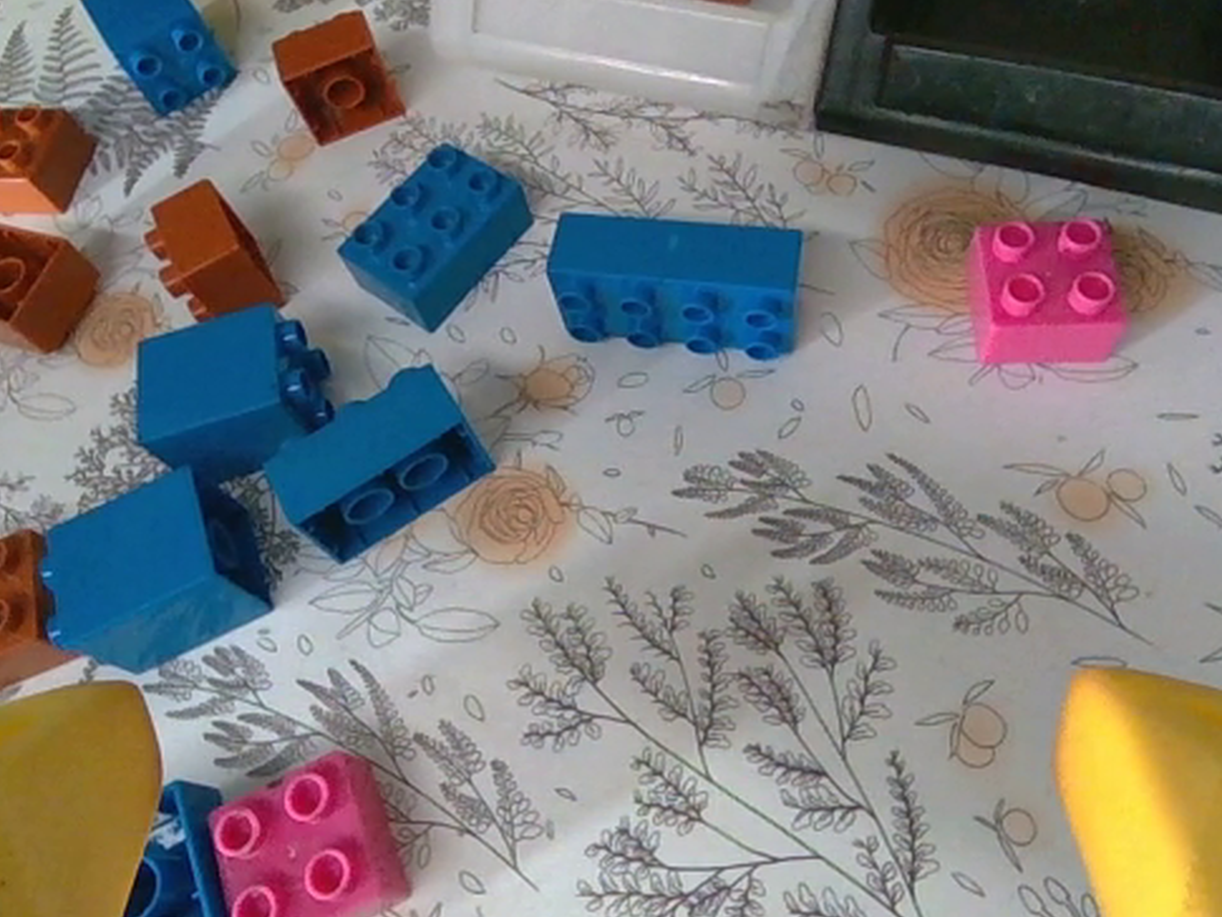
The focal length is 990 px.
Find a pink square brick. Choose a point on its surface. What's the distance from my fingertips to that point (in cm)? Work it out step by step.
Where the fingertips would meet: pixel (606, 726), depth ≈ 9.3 cm
Pink square brick: pixel (311, 862), depth ≈ 19.8 cm
Forward = object depth - fingertip depth = 19.8 - 9.3 = 10.5 cm
Right of the fingertips ≈ -5.9 cm
Down from the fingertips ≈ 6.8 cm
Distance = √(forward² + right² + down²) = √(10.5² + (-5.9)² + 6.8²) = 13.8 cm
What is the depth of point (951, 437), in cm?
24.7
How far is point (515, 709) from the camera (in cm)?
23.1
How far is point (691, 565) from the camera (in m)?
0.241
